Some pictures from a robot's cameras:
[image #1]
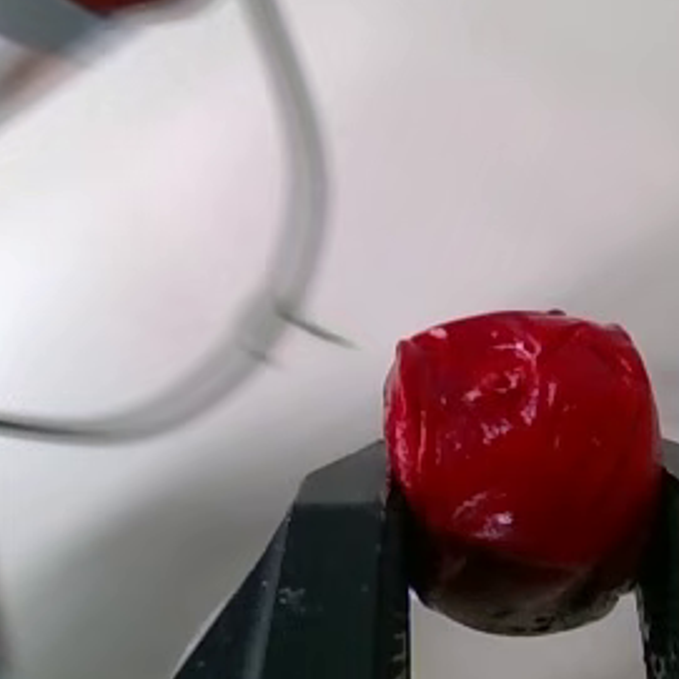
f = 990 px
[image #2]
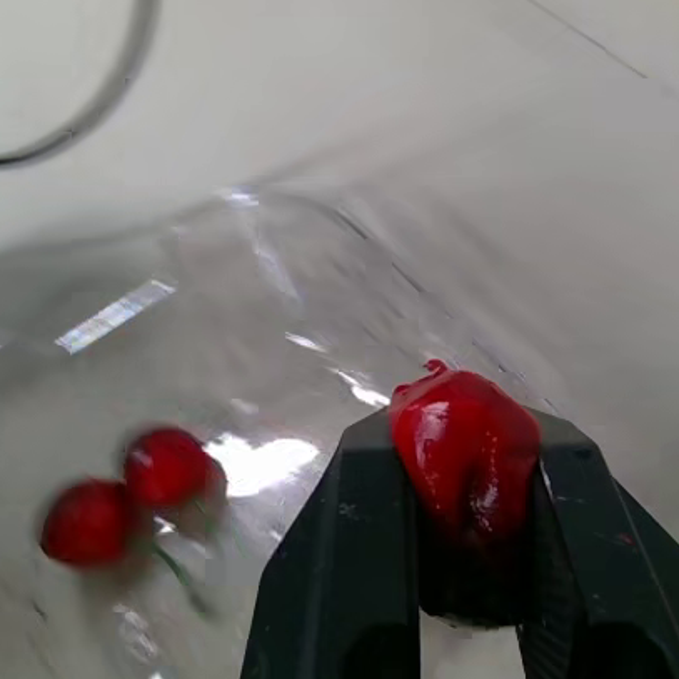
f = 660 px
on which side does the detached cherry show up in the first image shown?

right

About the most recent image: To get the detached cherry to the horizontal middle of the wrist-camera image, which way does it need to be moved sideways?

right

